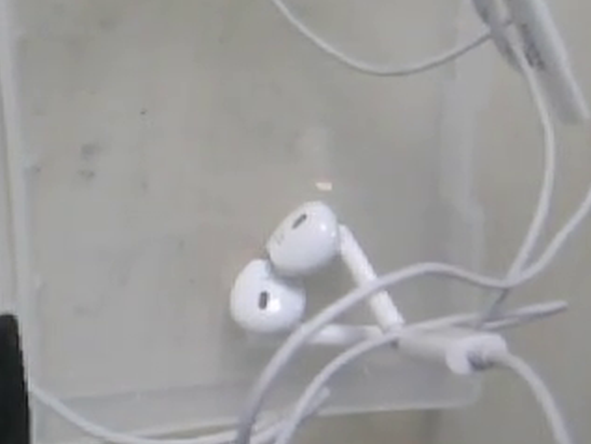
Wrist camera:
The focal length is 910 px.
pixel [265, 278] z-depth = 19.5 cm
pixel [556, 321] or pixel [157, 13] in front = pixel [157, 13]
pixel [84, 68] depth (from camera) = 17.7 cm
